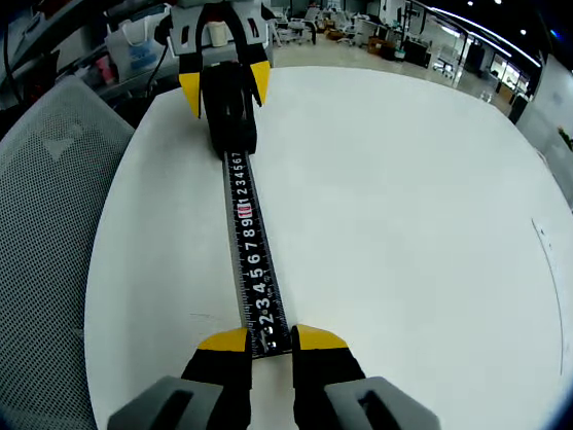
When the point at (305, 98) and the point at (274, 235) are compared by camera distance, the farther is the point at (305, 98).
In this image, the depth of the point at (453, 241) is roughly 16 cm.
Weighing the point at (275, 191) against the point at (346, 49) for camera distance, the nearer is the point at (275, 191).
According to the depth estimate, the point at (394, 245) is 16 cm from the camera.
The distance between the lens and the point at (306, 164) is 21 cm.
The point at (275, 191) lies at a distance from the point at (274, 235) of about 4 cm.
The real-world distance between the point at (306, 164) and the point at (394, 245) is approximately 11 cm.
